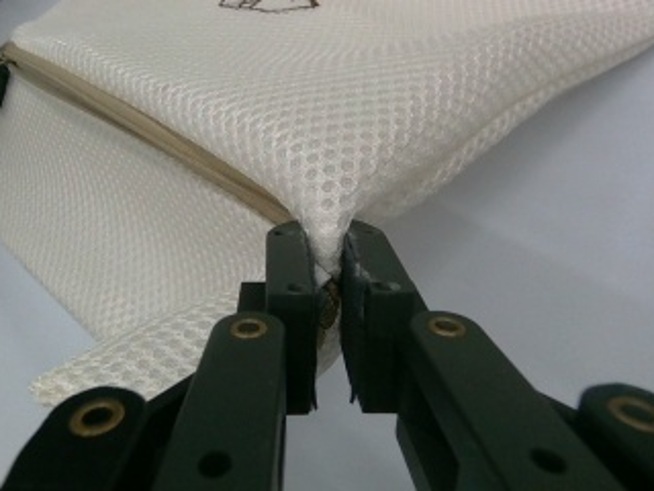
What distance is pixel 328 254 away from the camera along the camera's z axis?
105 mm

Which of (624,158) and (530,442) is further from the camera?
(624,158)

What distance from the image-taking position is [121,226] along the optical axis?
7.04 inches

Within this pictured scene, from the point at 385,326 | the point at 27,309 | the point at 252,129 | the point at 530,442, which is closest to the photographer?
the point at 530,442

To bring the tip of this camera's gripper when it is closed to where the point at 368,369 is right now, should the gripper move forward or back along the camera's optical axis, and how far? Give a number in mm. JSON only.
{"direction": "back", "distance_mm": 33}

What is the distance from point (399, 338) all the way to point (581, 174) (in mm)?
132

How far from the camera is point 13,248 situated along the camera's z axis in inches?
7.82

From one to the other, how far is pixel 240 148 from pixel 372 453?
0.348 feet

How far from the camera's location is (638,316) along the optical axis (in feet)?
0.498

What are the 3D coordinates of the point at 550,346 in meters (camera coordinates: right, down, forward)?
(0.074, 0.033, 0.152)

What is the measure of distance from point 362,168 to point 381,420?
0.086 m

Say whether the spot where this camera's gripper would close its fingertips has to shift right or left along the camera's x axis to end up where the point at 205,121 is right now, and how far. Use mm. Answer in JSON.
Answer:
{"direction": "left", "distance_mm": 40}

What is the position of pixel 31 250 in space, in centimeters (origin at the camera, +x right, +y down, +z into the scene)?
(-13.6, 0.2, 19.4)

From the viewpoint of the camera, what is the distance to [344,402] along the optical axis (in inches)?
6.07

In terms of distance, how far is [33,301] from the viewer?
0.669 ft

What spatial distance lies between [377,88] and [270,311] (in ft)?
0.285

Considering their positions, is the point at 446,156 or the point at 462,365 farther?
the point at 446,156

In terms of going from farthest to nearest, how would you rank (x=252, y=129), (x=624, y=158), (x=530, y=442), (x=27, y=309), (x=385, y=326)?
(x=27, y=309) → (x=624, y=158) → (x=252, y=129) → (x=385, y=326) → (x=530, y=442)

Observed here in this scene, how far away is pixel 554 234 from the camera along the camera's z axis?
0.545 ft

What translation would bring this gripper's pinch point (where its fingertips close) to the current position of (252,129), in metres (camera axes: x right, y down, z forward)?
(-0.022, -0.040, 0.014)

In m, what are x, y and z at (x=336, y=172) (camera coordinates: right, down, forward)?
(0.002, -0.018, 0.112)

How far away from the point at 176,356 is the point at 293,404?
3.0 cm

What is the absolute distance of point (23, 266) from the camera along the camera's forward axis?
19.7cm

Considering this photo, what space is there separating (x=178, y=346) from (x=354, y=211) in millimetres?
52

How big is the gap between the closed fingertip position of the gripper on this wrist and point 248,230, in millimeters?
45

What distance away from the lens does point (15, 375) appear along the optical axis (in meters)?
0.190

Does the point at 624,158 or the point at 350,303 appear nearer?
the point at 350,303
